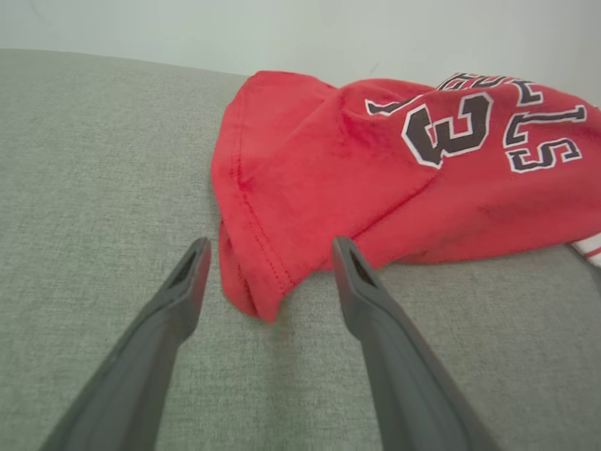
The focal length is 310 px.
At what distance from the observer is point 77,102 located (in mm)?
215

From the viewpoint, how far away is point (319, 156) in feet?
0.631

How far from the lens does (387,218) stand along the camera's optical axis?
0.601 ft

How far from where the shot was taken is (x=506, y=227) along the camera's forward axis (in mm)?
201

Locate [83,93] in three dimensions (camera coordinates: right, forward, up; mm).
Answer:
(-178, 228, 109)

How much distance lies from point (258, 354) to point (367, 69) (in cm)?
57.2

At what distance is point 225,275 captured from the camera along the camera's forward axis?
0.140 meters

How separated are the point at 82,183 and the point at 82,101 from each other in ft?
0.355

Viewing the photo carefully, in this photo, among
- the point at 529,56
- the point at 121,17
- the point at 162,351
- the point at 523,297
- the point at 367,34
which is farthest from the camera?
the point at 529,56

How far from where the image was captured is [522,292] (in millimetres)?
186

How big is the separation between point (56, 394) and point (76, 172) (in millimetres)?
120

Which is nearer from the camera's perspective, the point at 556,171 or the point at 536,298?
the point at 536,298

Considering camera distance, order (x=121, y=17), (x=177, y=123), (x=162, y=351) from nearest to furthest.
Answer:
(x=162, y=351) < (x=177, y=123) < (x=121, y=17)

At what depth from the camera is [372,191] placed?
0.189 m

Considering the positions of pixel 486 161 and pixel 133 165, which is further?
pixel 486 161

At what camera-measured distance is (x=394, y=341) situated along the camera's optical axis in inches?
2.70

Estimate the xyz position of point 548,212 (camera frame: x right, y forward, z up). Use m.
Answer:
(0.165, 0.214, 0.009)

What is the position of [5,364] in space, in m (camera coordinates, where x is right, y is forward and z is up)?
(-0.109, 0.093, -0.052)

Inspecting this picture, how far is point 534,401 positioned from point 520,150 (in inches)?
6.50

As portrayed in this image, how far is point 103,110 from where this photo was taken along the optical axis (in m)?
0.212

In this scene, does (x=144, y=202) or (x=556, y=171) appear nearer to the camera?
(x=144, y=202)

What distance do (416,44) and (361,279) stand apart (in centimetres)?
60.2

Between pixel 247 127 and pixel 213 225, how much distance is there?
0.305 ft
